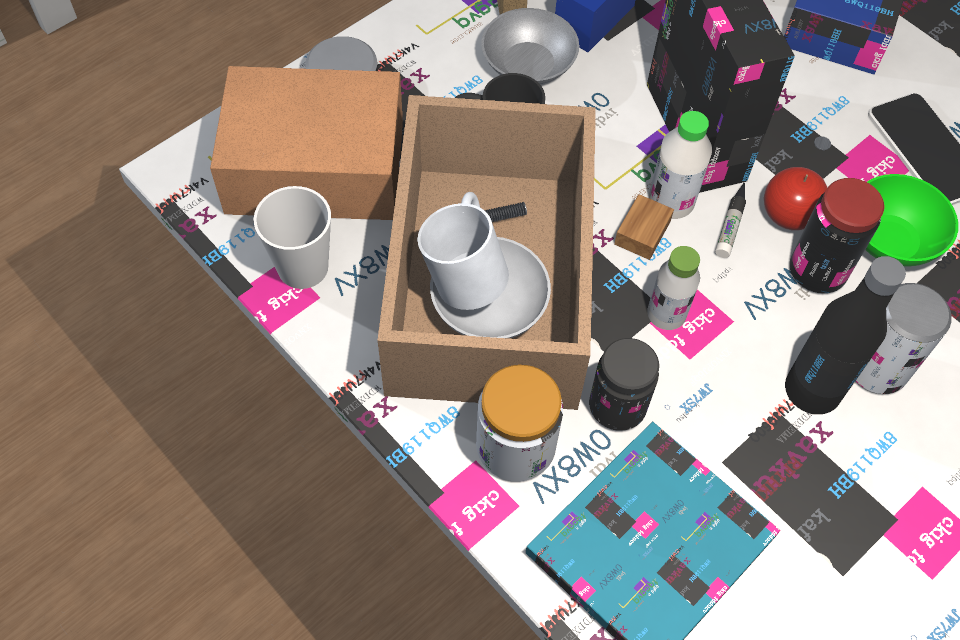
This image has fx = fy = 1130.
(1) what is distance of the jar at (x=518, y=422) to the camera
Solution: 1.03 metres.
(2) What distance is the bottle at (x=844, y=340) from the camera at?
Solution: 1.04 metres.
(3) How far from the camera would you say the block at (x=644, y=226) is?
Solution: 1.24 metres.
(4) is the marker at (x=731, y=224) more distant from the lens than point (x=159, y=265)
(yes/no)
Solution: No.
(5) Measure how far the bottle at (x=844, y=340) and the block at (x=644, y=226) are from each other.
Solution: 0.28 metres.
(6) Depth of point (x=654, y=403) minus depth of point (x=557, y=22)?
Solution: -0.22 metres.
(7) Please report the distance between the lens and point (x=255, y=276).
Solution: 1.23 metres.
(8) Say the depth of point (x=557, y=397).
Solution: 1.05 metres.
